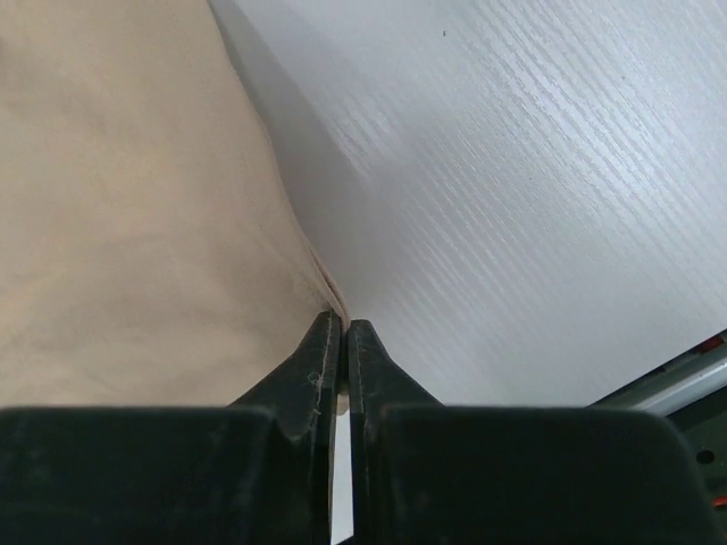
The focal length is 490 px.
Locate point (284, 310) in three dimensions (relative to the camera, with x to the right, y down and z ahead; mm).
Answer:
(-34, 16, 208)

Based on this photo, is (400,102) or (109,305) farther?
(109,305)

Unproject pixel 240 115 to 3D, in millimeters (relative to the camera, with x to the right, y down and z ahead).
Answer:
(-46, -59, 182)

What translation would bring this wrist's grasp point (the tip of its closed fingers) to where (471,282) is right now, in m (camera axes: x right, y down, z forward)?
(0.047, -0.014, 0.040)

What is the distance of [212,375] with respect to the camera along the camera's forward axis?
8.66 inches

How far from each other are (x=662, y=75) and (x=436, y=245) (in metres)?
0.09

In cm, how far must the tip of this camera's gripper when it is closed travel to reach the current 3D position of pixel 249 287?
6.9

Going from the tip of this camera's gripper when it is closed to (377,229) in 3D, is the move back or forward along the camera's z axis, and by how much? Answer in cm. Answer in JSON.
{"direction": "forward", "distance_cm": 3.9}

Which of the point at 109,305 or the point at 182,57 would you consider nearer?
the point at 182,57

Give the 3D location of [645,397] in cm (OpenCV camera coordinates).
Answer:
(11.0, 4.9, 19.2)

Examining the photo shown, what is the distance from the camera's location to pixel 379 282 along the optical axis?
195 millimetres

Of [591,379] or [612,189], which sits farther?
[591,379]

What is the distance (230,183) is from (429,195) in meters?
0.08

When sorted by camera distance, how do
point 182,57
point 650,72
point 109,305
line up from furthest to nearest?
point 109,305 → point 182,57 → point 650,72

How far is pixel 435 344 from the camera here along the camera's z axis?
200mm

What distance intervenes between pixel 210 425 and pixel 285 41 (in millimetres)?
166

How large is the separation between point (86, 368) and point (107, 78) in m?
0.13

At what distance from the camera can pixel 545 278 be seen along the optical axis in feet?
0.60

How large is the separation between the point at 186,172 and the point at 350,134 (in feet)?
0.22

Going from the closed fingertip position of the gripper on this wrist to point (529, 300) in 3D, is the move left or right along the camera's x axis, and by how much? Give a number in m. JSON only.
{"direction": "right", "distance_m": 0.069}

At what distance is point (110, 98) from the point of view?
7.15 inches

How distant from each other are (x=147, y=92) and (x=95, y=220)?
0.191 feet

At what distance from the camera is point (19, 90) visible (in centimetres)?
18.9

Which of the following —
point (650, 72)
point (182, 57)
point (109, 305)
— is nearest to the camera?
point (650, 72)

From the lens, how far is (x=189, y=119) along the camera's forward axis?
184 mm

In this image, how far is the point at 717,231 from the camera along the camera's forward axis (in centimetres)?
16.9

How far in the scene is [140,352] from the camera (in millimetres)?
219
